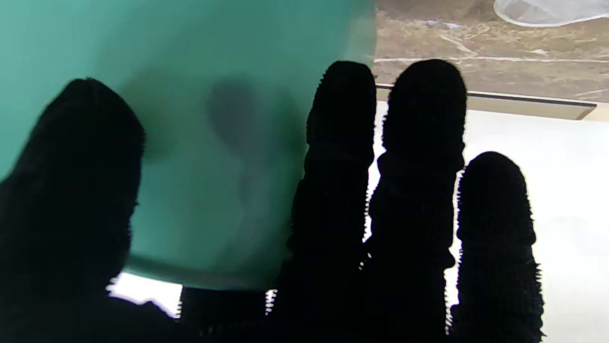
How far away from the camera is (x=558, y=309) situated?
0.358 metres

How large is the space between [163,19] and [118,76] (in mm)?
21

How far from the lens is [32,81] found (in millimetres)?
103

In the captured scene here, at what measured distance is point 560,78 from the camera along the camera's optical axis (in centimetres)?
28.1

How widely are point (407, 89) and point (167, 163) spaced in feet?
0.213

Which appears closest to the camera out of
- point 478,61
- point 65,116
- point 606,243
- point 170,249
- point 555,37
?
point 65,116

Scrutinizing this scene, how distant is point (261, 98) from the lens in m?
0.101

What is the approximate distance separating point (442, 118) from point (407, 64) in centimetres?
25.4

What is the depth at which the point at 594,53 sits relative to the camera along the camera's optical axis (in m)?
0.228

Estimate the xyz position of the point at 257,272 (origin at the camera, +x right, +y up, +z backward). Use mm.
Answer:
(-13, -28, -95)

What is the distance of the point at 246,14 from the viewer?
0.101 meters

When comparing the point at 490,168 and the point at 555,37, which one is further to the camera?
the point at 555,37

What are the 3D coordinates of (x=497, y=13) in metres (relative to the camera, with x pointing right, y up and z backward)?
(0.105, 0.086, -0.185)

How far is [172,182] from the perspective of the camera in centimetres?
9.0

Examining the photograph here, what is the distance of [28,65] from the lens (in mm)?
104

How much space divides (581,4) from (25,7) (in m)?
0.229

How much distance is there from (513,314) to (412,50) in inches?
9.30

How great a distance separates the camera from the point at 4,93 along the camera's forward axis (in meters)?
0.105

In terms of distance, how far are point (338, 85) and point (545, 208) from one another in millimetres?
393

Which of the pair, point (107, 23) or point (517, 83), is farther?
point (517, 83)

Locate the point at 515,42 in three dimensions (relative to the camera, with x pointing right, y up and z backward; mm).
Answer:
(145, 89, -236)

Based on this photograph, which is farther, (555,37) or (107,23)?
(555,37)

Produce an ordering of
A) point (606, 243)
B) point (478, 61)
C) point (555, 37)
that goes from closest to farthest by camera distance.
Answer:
1. point (555, 37)
2. point (478, 61)
3. point (606, 243)
